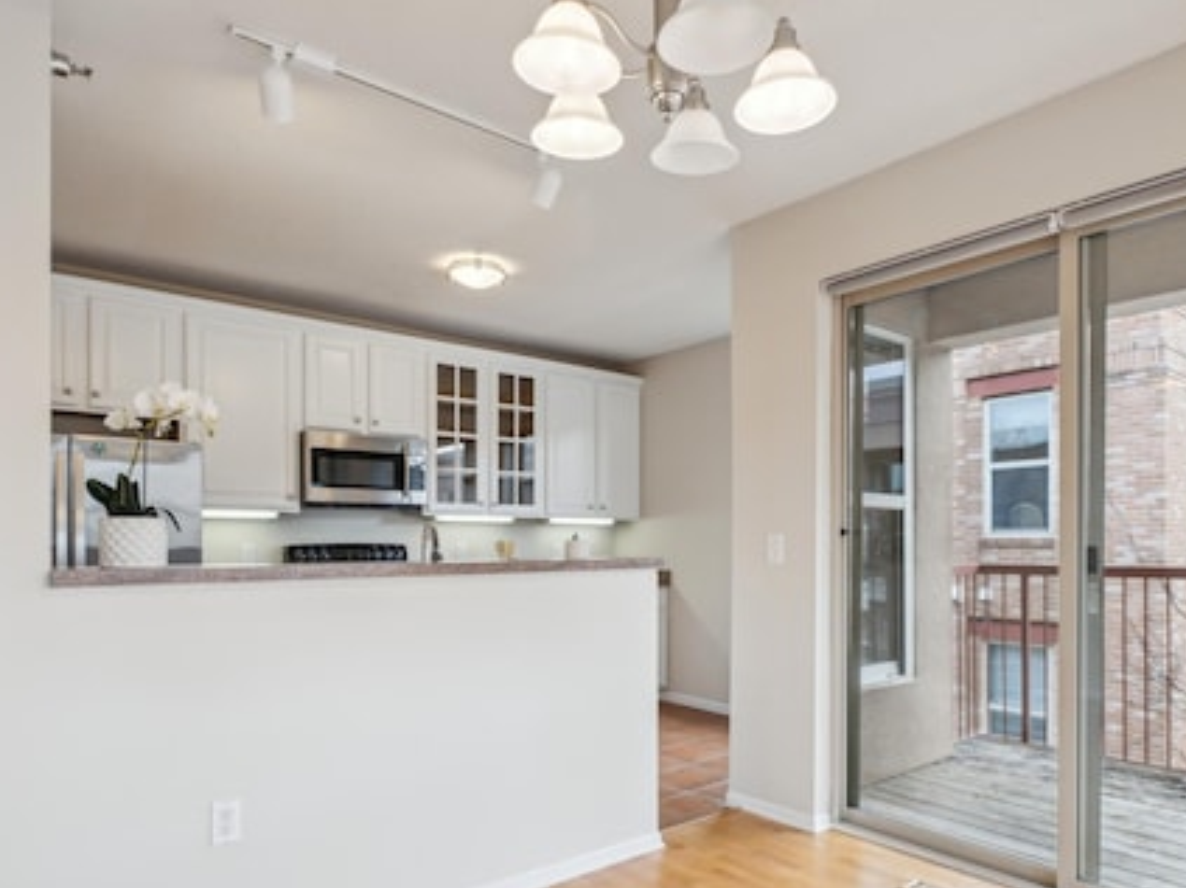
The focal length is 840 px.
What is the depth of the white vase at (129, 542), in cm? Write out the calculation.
Opposite edges: (98, 541), (169, 541)
Actual span ≈ 18.2 cm
Span in the image = 169 - 98 = 71 px
Depth = focal length * actual span / span in the image = 840 * 18.2 / 71 = 215.3 cm
